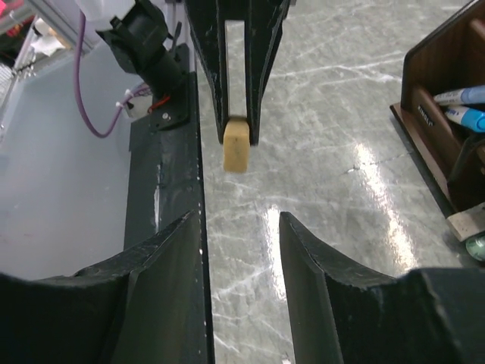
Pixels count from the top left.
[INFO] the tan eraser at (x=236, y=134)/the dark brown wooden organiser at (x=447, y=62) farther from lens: dark brown wooden organiser
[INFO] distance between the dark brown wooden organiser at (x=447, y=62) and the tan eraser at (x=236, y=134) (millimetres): 244
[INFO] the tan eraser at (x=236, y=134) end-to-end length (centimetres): 3
